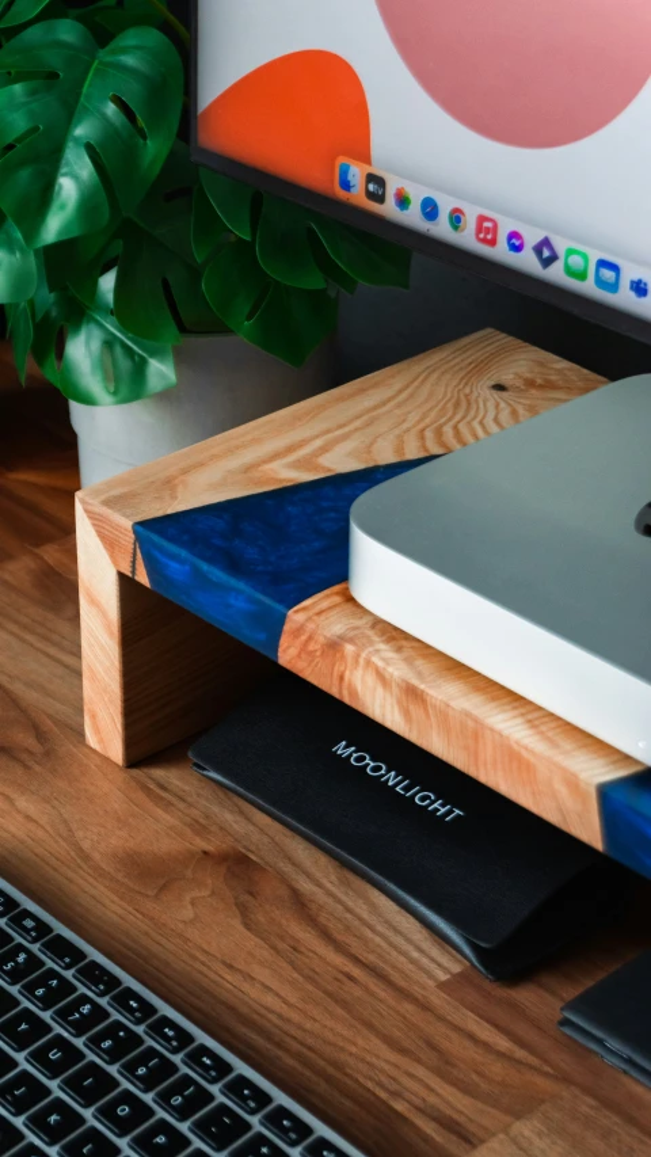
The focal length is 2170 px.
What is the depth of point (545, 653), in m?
0.860
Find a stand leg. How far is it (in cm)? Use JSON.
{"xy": [148, 661], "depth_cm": 103.8}
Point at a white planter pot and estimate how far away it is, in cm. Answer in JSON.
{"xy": [194, 404], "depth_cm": 118.5}
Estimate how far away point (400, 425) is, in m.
1.073
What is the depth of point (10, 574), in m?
1.188
